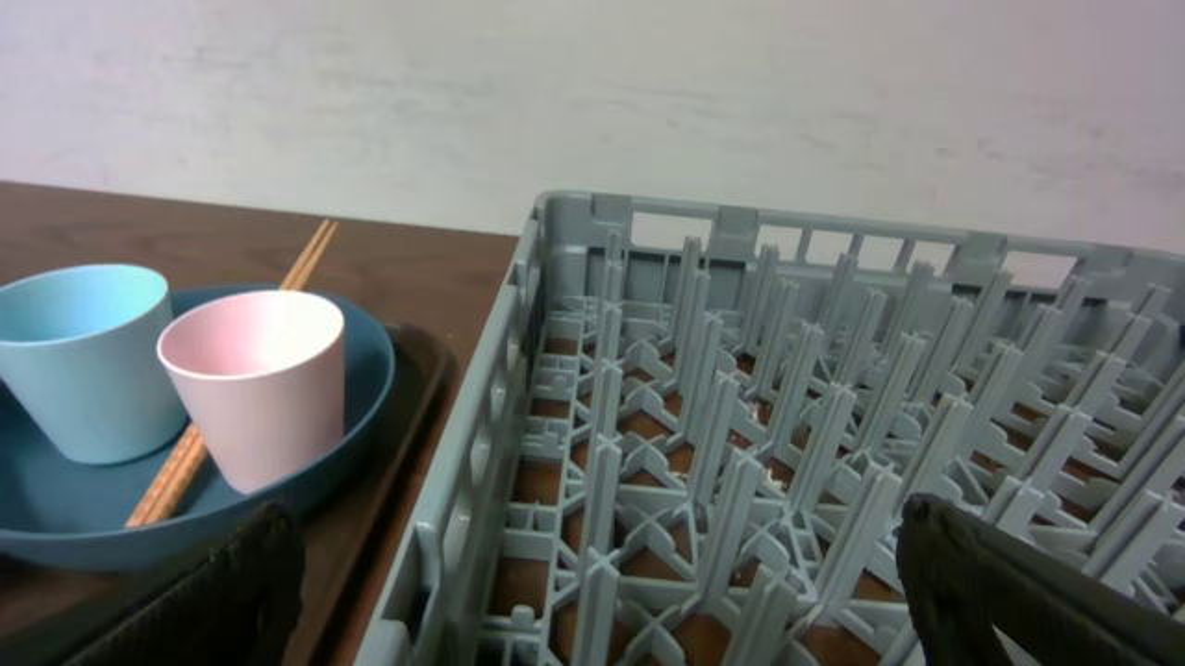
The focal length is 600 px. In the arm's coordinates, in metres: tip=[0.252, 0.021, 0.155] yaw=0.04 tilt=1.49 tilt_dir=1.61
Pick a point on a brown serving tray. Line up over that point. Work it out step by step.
Brown serving tray: at (43, 591)
Going straight down, the gripper lands: below the picture
Gap right in the picture ≈ -0.220 m
Gap up in the picture ≈ 0.097 m
Picture right, in the arm's axes = (cos(yaw), sin(yaw)) = (cos(0.04), sin(0.04)) = (0.999, 0.040)
Picture up, in the arm's axes = (-sin(yaw), cos(yaw)) = (-0.040, 0.999)
Move = gap right × picture right + gap up × picture up = -0.220 × (0.999, 0.040) + 0.097 × (-0.040, 0.999) = (-0.224, 0.088) m
Goal = tip + move = (0.252, 0.021) + (-0.224, 0.088) = (0.028, 0.109) m
Distance to move = √((-0.224)² + 0.088²) = 0.241 m
Lined up before the move (within 0.02 m)? 0.241 ≥ 0.02, so no
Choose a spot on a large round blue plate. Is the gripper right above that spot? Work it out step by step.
Large round blue plate: at (67, 500)
Going straight down, the gripper lands: below the picture
Gap right in the picture ≈ -0.243 m
Gap up in the picture ≈ 0.142 m
Picture right, in the arm's axes = (cos(yaw), sin(yaw)) = (cos(0.04), sin(0.04)) = (0.999, 0.040)
Picture up, in the arm's axes = (-sin(yaw), cos(yaw)) = (-0.040, 0.999)
Move = gap right × picture right + gap up × picture up = -0.243 × (0.999, 0.040) + 0.142 × (-0.040, 0.999) = (-0.248, 0.132) m
Goal = tip + move = (0.252, 0.021) + (-0.248, 0.132) = (0.004, 0.153) m
Distance to move = √((-0.248)² + 0.132²) = 0.281 m
Lined up (within 0.02 m)? 0.281 ≥ 0.02, so no
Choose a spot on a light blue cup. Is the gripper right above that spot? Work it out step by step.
Light blue cup: at (84, 313)
Going straight down, the gripper lands: below the picture
Gap right in the picture ≈ -0.253 m
Gap up in the picture ≈ 0.201 m
Picture right, in the arm's axes = (cos(yaw), sin(yaw)) = (cos(0.04), sin(0.04)) = (0.999, 0.040)
Picture up, in the arm's axes = (-sin(yaw), cos(yaw)) = (-0.040, 0.999)
Move = gap right × picture right + gap up × picture up = -0.253 × (0.999, 0.040) + 0.201 × (-0.040, 0.999) = (-0.261, 0.191) m
Goal = tip + move = (0.252, 0.021) + (-0.261, 0.191) = (-0.009, 0.212) m
Distance to move = √((-0.261)² + 0.191²) = 0.323 m
Lined up (within 0.02 m)? 0.323 ≥ 0.02, so no
